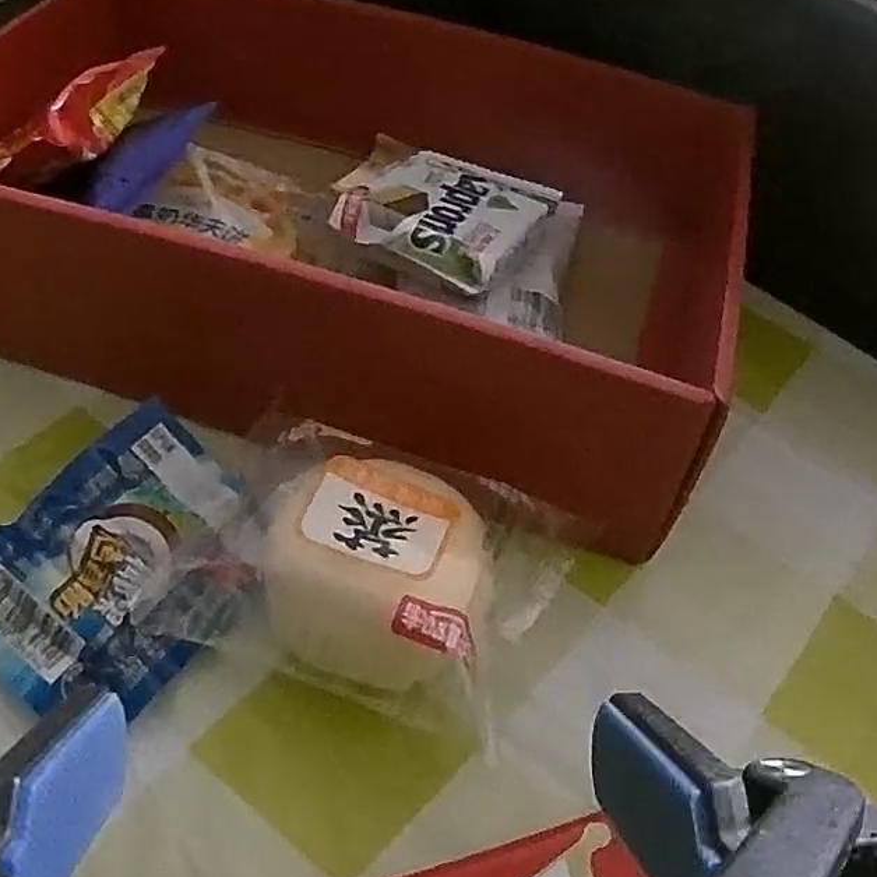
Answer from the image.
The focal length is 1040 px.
Prompt: Which has fewer pixel columns between it and the image's right edge: the blue packet at (97, 574) or the wrapped round cake?
Response: the wrapped round cake

Prompt: Sliding the wrapped round cake away from the blue packet at (97, 574)? Push it right or left, as the camera sees it?
Response: right

